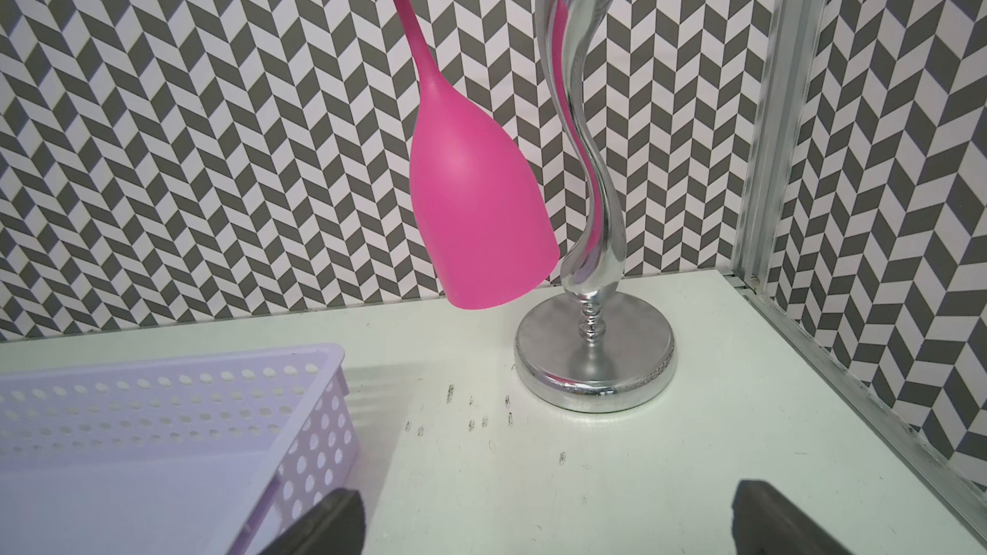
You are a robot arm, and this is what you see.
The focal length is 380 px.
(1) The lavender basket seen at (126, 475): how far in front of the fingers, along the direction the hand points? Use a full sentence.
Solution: The forward distance from the fingertips along the gripper's pointing direction to the lavender basket seen at (126, 475) is 130 millimetres.
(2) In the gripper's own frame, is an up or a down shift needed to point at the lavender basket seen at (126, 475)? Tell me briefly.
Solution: It's down.
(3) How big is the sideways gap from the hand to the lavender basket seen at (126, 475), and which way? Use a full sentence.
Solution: I need to move sideways to line up with the lavender basket seen at (126, 475), and the move is 301 millimetres to the left.
